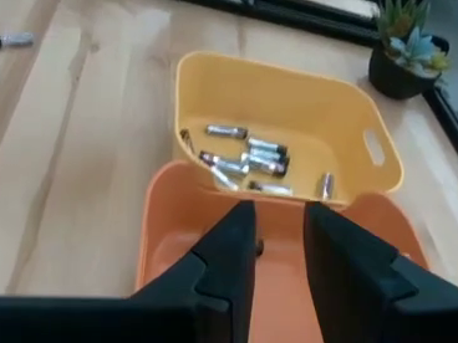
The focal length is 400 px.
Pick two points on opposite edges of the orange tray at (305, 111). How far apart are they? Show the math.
Actual size: about 21.1 cm
Edge pixels: (175, 112), (395, 149)
Apparent size = sqrt((395 - 175)^2 + (149 - 112)^2) = 223 px
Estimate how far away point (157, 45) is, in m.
0.490
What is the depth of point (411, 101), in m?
0.596
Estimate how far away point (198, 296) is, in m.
0.058
